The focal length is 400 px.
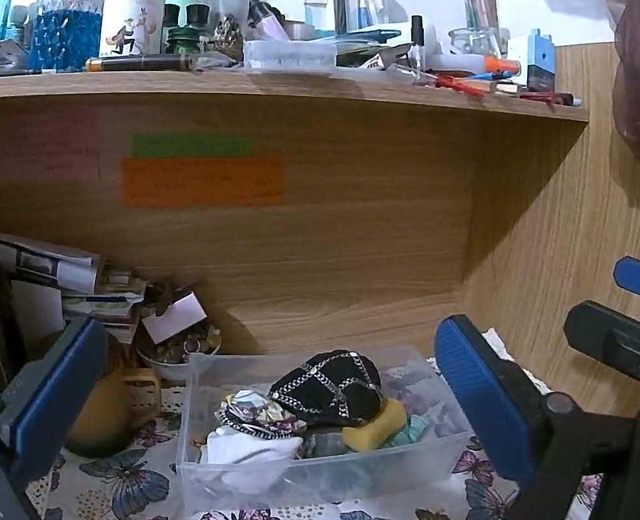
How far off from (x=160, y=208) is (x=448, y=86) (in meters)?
0.356

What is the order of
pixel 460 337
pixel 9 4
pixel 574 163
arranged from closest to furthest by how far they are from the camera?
1. pixel 460 337
2. pixel 9 4
3. pixel 574 163

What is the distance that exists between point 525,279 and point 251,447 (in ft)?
1.422

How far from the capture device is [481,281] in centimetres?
60.8

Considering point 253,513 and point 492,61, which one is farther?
point 492,61

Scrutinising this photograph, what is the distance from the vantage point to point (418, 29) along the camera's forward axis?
286 millimetres

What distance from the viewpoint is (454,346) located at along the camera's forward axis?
0.348ft

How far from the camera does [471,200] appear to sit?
2.015ft

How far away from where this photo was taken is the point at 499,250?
1.848 ft

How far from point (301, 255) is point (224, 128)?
0.199 m

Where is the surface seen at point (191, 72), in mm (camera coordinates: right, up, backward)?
(-83, 123, -231)

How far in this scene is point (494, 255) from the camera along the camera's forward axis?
57.4 cm

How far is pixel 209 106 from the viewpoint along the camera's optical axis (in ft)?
1.432

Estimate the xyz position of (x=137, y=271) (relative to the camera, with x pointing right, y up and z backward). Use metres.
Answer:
(-0.234, -0.020, -0.474)

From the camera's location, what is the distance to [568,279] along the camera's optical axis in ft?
1.442

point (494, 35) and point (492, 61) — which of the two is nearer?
point (492, 61)

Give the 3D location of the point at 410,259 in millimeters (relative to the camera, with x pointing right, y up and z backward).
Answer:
(141, 0, -609)

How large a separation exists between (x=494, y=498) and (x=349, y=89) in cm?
38.9

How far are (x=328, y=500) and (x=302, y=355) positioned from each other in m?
0.166

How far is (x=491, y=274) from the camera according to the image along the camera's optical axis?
1.917ft

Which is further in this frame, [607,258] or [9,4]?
[607,258]

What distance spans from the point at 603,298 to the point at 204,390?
0.485 metres

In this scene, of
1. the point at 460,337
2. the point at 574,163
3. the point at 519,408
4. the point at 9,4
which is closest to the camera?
the point at 519,408
